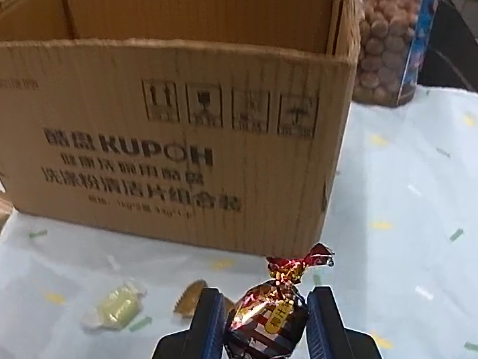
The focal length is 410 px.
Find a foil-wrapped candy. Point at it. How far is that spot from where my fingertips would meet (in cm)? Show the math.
Where the fingertips would meet: at (268, 302), depth ≈ 12.9 cm
Foil-wrapped candy: at (264, 327), depth ≈ 11.1 cm
Ahead = object depth − fingertip depth = 11.1 − 12.9 = -1.8 cm
Right of the fingertips ≈ -0.1 cm
Down from the fingertips ≈ 0.2 cm
Straight-line distance = √(ahead² + right² + down²) = √((-1.8)² + (-0.1)² + 0.2²) = 1.8 cm
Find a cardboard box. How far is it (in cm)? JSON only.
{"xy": [175, 100], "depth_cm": 18.6}
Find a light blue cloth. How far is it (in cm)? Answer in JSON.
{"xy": [450, 230], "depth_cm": 29.5}
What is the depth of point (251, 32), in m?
0.306
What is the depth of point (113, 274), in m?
0.259
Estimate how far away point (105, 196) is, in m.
0.249
